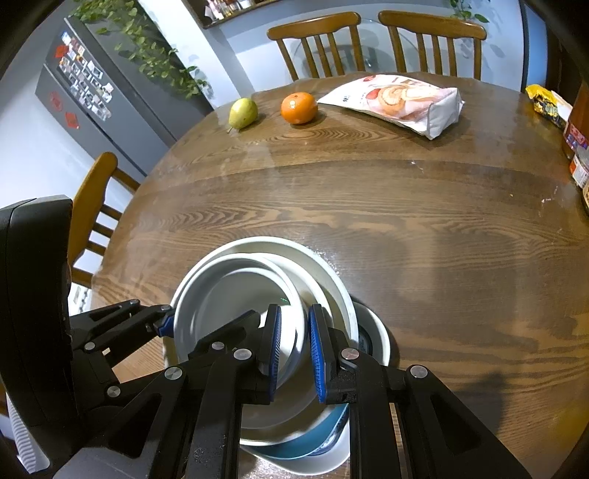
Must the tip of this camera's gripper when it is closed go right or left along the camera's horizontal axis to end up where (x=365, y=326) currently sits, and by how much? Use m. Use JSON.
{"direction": "right", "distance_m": 0.050}

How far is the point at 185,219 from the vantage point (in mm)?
318

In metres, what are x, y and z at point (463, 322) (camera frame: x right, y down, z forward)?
(0.140, 0.057, 0.141)

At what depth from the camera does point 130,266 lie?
1.074ft

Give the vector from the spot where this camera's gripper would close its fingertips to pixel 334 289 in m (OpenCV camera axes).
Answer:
(0.024, -0.015, 0.003)

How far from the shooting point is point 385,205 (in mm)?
215

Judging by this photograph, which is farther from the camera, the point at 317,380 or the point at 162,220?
the point at 162,220

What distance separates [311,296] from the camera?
13.0 cm

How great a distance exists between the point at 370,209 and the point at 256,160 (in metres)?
0.20

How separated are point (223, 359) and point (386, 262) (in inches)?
6.37

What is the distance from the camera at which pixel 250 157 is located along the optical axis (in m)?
0.33

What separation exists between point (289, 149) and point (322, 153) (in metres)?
0.06

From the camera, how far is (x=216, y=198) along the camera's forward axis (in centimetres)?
31.4

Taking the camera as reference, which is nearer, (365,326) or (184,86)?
(365,326)

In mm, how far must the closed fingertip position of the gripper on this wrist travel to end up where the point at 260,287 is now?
31

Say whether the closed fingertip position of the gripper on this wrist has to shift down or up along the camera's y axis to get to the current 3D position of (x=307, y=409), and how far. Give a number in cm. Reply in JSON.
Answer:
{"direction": "down", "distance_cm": 5.0}

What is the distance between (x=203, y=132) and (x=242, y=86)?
93.3 centimetres

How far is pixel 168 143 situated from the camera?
98.8 cm

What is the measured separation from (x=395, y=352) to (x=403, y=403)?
0.341ft

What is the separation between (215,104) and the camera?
45.18 inches

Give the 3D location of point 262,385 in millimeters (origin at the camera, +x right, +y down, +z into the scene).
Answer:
(-10, 45, 66)

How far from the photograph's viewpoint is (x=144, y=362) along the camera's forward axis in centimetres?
22.7

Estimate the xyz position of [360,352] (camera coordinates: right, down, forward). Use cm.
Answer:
(2.6, 3.9, 7.9)

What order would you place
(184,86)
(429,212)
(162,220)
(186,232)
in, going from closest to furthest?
(429,212), (186,232), (162,220), (184,86)

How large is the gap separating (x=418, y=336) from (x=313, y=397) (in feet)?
0.33

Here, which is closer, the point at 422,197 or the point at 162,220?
the point at 422,197

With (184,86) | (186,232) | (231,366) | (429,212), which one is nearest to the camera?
(231,366)
